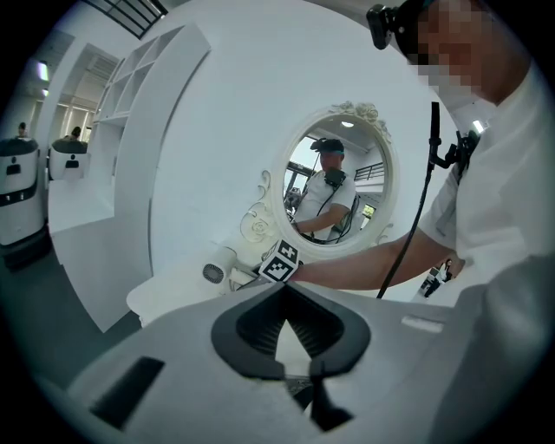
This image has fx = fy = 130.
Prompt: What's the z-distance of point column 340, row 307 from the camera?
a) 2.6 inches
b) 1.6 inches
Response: a

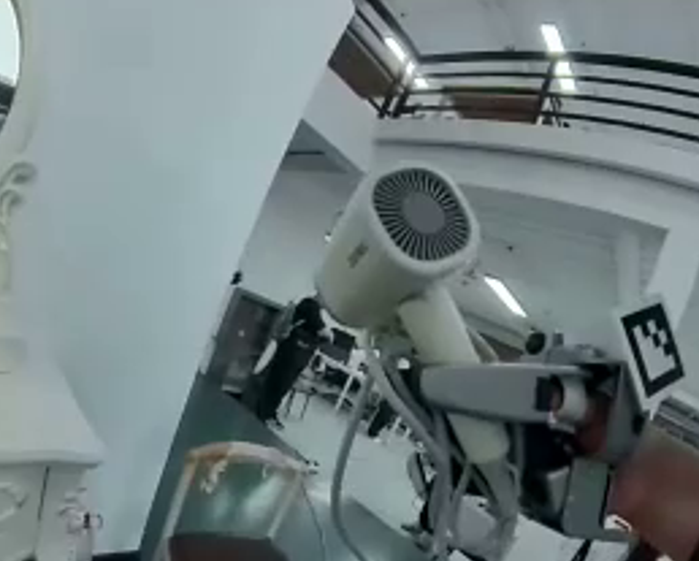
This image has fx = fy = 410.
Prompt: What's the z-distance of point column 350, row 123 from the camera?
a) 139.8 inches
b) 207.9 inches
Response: a

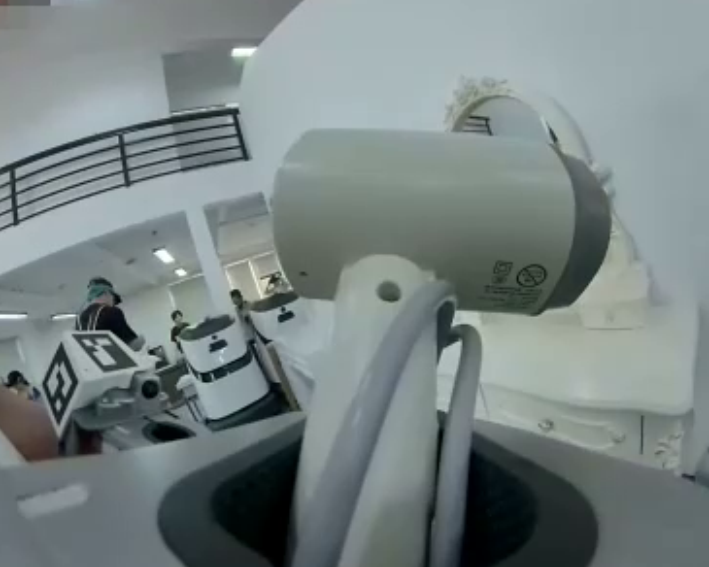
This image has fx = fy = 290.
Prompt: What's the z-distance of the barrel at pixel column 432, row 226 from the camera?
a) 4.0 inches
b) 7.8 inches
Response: a

